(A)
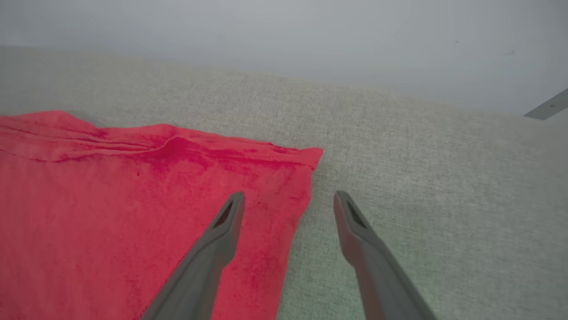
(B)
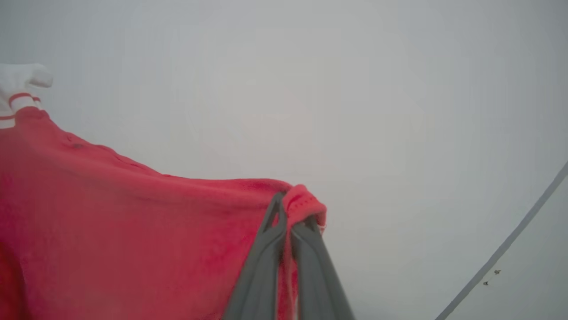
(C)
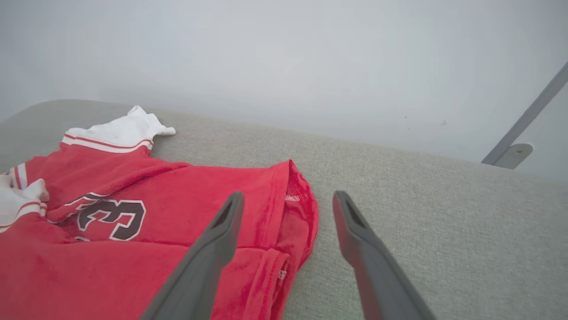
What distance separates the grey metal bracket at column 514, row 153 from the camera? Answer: 16.2 in
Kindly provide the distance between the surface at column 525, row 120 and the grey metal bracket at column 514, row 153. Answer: 3.0 in
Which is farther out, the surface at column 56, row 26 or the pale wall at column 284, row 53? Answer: the surface at column 56, row 26
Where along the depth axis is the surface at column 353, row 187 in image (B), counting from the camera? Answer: 16.6 in
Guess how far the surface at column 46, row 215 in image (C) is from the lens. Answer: 9.0 in
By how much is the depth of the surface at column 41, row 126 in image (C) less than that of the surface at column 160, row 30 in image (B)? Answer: 4.1 in
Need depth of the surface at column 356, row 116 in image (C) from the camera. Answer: 17.9 in
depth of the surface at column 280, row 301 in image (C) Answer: 6.5 in
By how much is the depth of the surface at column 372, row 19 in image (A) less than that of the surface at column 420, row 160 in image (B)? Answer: 4.1 in
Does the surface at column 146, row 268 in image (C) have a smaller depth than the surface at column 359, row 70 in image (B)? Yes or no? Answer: yes
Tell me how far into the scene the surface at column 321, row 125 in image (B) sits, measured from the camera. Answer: 15.6 in
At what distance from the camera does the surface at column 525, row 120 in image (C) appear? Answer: 14.5 in
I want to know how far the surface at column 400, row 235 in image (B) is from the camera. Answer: 17.0 in
